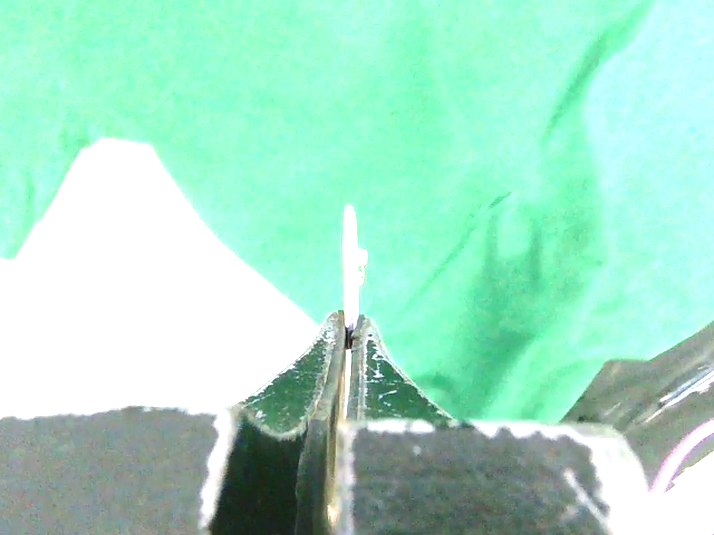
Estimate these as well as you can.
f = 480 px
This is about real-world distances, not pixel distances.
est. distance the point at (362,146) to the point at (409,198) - 0.04 m
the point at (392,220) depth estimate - 0.28 m
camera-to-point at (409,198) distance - 0.27 m
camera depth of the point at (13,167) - 0.26 m
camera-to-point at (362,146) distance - 0.26 m
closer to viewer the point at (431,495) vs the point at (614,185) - the point at (431,495)
